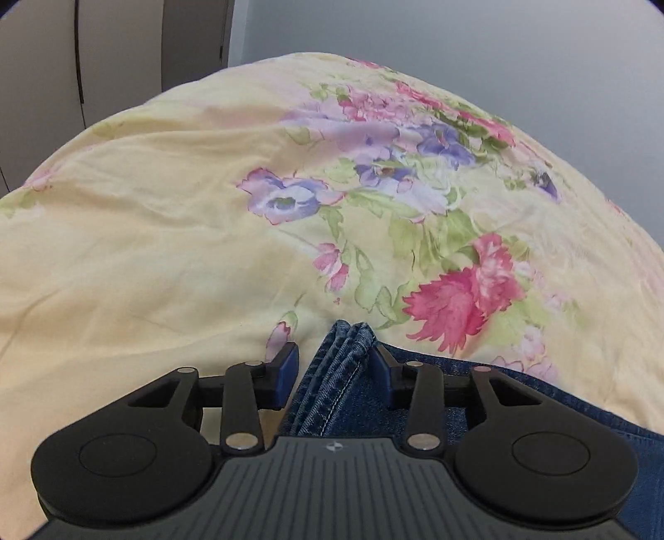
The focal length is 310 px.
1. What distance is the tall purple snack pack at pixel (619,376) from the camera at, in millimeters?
I'd need a view that shows the tall purple snack pack, and this one doesn't.
2. Quick one: depth of the plain grey wall at pixel (456,37), in millimeters?
I'd say 1204 millimeters.
3. how far between the surface at (447,309) and the surface at (287,442)
Report lengths in millimeters.
It comes to 141 millimeters.
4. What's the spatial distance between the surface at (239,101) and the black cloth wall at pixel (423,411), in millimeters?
I don't see any black cloth wall in this image.
5. What's the camera depth reading for the surface at (547,185), in millimeters?
Maybe 366 millimeters.
6. Give the pixel coordinates of the blue jeans.
(344,365)
